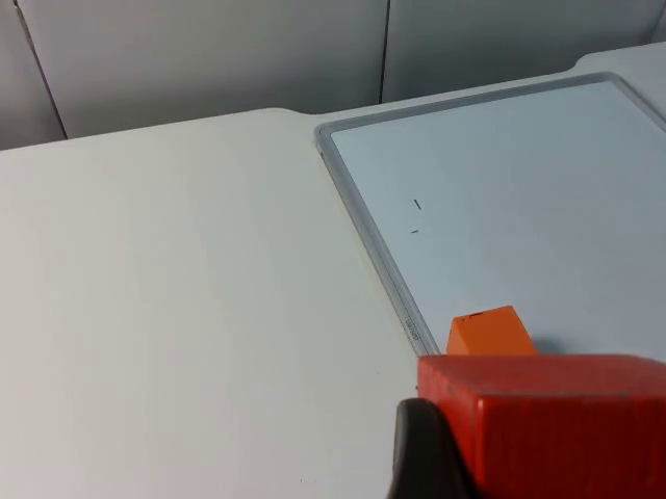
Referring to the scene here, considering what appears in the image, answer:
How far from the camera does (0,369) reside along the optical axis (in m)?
0.528

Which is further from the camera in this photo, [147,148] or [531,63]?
[531,63]

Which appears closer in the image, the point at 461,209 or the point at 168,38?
the point at 461,209

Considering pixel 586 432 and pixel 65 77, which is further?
pixel 65 77

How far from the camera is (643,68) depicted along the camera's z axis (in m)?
0.843

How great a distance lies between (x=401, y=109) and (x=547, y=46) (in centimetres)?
27.1

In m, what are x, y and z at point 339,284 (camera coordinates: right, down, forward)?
(0.003, 0.022, 0.591)

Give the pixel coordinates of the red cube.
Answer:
[553,421]

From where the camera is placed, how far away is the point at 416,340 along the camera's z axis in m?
0.545

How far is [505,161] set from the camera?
2.310 ft

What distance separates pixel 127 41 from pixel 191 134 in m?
0.124

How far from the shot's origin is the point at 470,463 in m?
0.101

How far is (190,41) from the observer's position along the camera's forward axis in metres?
0.746

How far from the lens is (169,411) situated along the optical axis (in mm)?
504

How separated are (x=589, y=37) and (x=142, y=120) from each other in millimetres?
617

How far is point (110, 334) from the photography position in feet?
1.810

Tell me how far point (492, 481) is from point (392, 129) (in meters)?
0.670

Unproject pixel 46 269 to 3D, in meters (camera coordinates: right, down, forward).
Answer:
(-0.271, 0.008, 0.600)
